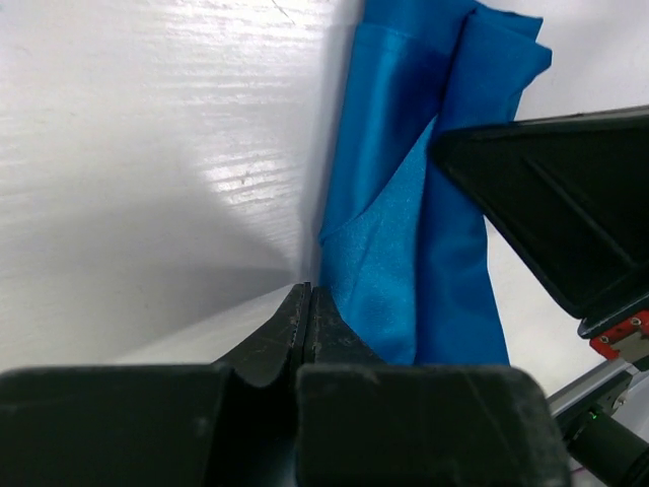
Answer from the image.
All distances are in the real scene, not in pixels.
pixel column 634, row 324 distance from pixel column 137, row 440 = 12.6 cm
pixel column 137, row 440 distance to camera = 3.0 cm
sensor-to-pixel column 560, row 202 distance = 12.9 cm
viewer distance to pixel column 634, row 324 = 10.8 cm
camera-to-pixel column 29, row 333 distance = 11.8 cm
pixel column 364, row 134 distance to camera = 13.5 cm
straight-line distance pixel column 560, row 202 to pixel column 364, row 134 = 6.8 cm
